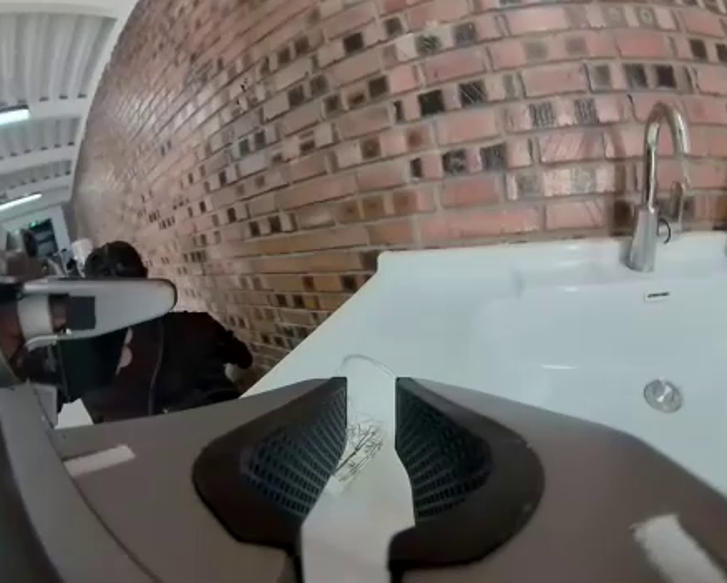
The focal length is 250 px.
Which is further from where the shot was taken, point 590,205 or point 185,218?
point 185,218

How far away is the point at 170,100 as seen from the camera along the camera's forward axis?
2.199 feet

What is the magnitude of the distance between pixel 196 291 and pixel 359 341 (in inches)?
42.28

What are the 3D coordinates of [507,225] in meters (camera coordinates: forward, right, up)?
(0.416, 0.271, 0.119)

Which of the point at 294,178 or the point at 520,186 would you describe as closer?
the point at 520,186

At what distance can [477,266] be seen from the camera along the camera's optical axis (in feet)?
1.423

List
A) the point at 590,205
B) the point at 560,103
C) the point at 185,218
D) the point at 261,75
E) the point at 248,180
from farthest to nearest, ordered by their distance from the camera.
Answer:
1. the point at 185,218
2. the point at 248,180
3. the point at 261,75
4. the point at 590,205
5. the point at 560,103

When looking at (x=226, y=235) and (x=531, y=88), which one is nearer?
(x=531, y=88)

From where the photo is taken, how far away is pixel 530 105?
0.303 metres

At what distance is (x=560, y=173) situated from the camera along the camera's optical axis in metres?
0.333

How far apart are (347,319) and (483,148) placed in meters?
0.382

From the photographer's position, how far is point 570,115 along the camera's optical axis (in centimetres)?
28.0

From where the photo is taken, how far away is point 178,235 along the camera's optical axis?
96.5 cm

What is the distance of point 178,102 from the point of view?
65.5cm

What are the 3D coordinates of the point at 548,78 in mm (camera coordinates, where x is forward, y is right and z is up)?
(267, 317, 348)

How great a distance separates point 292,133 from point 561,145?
22.76 inches

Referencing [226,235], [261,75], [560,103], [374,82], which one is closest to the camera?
[560,103]

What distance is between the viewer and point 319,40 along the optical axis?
1.275 feet

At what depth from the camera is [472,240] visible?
0.458 metres

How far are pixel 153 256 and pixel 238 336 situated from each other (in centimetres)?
80.4

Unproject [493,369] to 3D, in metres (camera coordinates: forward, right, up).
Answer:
(0.278, 0.155, -0.097)

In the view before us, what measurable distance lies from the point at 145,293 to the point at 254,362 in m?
1.057

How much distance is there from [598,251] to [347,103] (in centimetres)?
57.1
